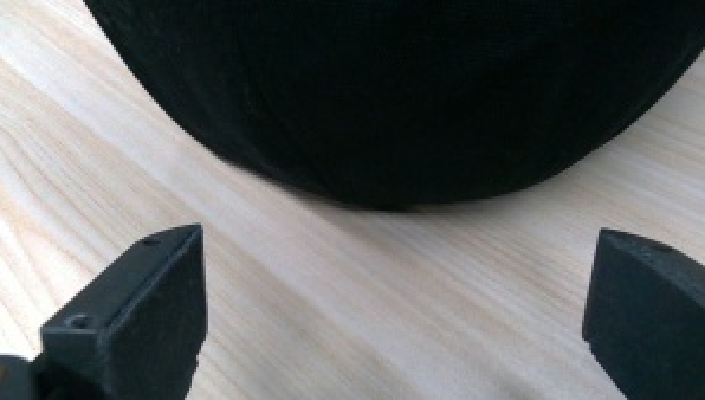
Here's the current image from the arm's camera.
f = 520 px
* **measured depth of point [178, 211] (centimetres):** 15.3
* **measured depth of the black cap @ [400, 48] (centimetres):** 9.3
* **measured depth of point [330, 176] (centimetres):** 12.9
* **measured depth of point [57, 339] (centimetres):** 6.0
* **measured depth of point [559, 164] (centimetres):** 13.0
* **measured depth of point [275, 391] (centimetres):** 11.8
